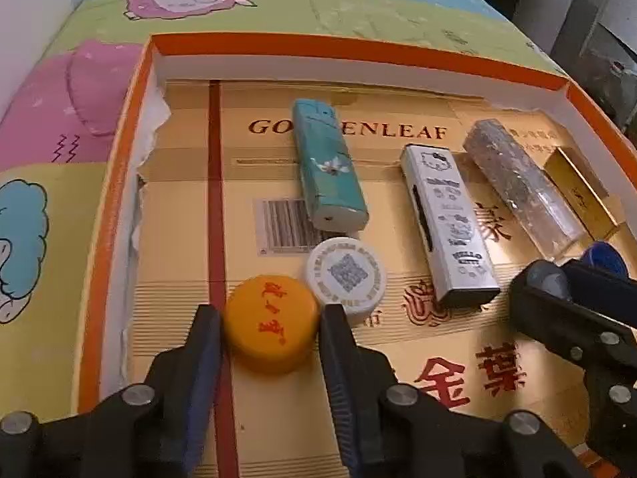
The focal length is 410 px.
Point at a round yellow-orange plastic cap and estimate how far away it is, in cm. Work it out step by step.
Pixel: (271, 312)
Edge pixels: (270, 275), (270, 373)
Size in pixels = 373 - 275 = 98 px
Real size ≈ 3.1 cm
Distance from the camera = focal length × real size / size in pixels = 410 × 3.1 / 98 = 13.0 cm
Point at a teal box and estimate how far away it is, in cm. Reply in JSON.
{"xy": [328, 173], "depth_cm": 16.1}
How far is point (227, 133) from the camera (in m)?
0.198
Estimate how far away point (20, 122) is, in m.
0.200
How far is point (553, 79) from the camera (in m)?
0.242
